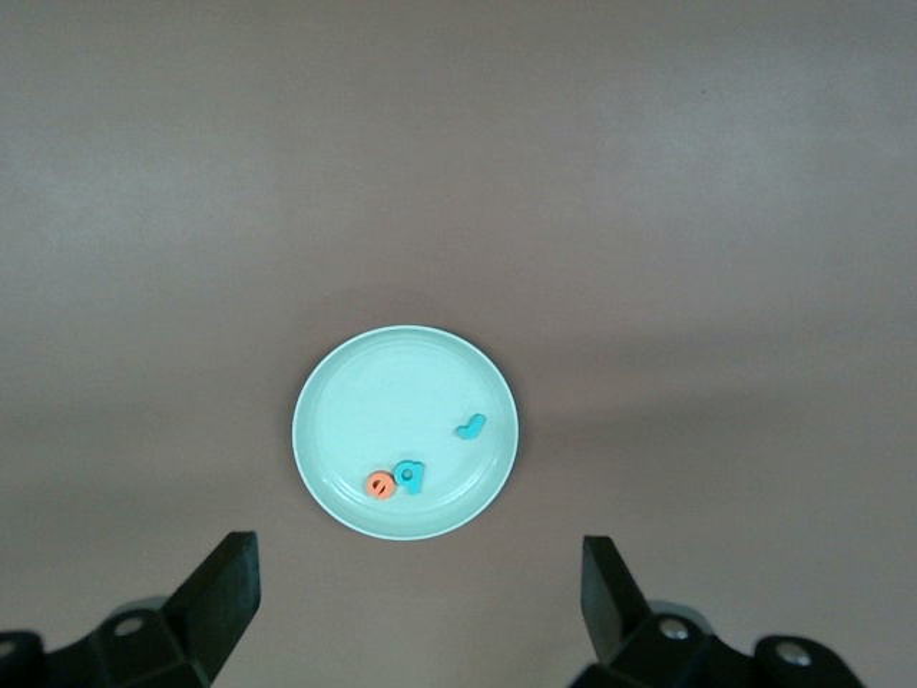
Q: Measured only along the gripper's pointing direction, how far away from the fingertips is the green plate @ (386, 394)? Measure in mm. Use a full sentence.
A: Only counting the approach direction, the green plate @ (386, 394) is forward of the fingertip plane by 341 millimetres.
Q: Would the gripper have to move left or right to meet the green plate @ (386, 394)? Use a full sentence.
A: In this image, the green plate @ (386, 394) sits on the gripper's left.
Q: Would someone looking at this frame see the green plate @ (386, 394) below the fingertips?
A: No.
